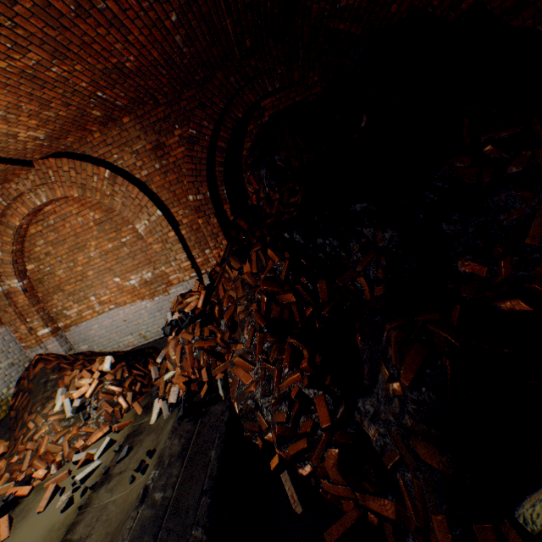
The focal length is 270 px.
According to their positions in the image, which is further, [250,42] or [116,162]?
[116,162]

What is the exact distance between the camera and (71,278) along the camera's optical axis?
6.15m

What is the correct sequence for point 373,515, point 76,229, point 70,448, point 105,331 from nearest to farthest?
point 373,515, point 70,448, point 76,229, point 105,331

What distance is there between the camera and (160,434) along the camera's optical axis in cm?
368

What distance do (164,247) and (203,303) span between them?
150 cm

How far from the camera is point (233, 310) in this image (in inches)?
178

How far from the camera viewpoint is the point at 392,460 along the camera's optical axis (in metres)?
2.00

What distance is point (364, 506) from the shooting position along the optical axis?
2.07m

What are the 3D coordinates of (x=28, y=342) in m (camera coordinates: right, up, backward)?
(-5.49, -1.62, -6.14)

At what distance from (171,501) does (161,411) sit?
6.83 feet

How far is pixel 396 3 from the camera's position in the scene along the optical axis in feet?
11.4

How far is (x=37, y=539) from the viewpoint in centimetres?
324

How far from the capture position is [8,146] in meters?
4.23

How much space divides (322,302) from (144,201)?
3.95 meters

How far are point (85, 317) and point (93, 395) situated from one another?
2.07 metres

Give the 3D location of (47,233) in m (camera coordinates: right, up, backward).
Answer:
(-4.84, 0.82, -5.88)

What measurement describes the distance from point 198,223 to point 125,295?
258 cm

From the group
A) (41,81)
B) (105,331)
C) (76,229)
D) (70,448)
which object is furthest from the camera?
(105,331)

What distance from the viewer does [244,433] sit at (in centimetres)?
296

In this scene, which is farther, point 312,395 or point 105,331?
point 105,331

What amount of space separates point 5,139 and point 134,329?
421cm

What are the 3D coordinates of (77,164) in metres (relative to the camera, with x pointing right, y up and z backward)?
(-3.58, 1.97, -5.02)
